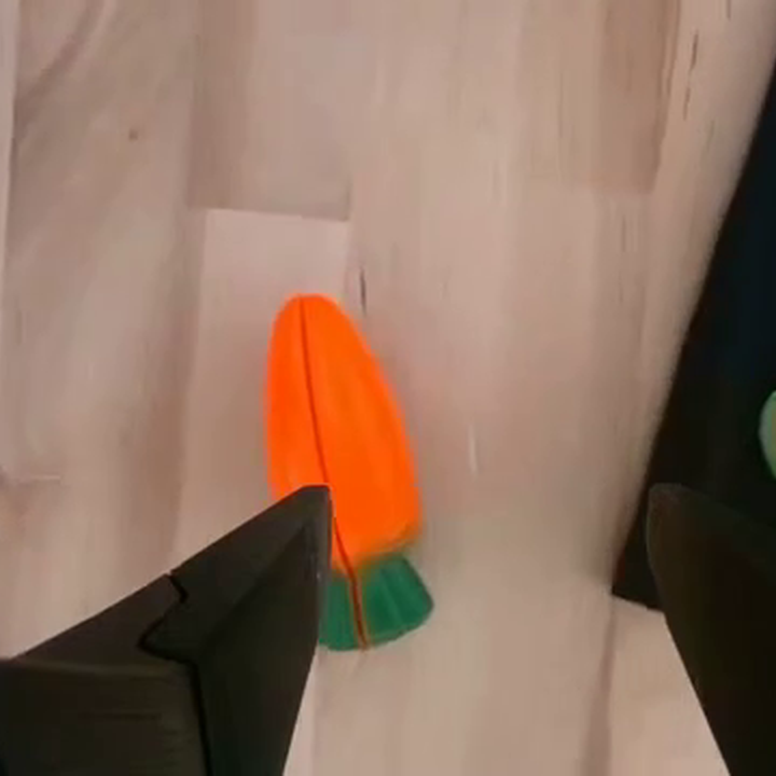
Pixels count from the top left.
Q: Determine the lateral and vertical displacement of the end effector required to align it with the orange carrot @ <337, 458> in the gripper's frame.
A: 0.035 meters left, 0.021 meters down
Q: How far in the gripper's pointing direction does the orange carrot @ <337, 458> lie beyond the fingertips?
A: 0.064 meters
